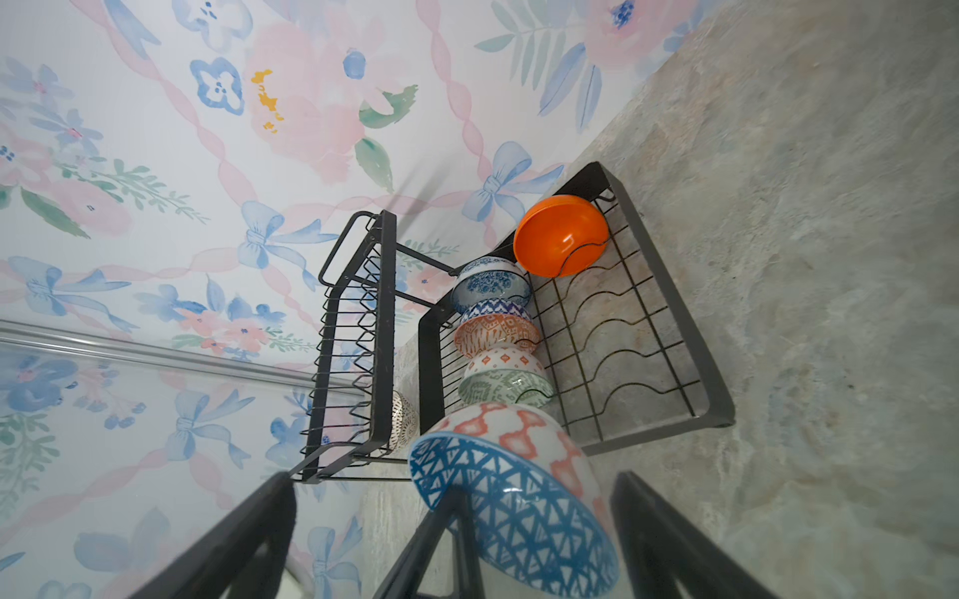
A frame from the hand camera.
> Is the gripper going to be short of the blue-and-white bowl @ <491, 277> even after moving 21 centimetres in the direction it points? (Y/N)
Y.
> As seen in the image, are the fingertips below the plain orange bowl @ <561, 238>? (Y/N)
Y.
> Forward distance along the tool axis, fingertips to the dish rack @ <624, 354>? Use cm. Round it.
24
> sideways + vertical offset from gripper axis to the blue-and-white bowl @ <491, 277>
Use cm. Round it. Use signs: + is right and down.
+6, +10
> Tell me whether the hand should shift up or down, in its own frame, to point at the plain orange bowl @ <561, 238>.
down
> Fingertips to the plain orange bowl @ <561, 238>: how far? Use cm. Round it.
39
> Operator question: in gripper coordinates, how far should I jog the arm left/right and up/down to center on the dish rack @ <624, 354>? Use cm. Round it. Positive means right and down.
+19, +13
